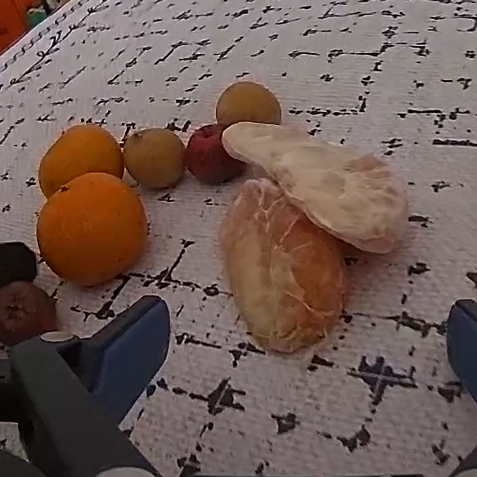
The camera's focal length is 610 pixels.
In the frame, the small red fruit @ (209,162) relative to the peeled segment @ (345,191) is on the left.
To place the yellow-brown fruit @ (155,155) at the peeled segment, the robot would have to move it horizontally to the right in the image.
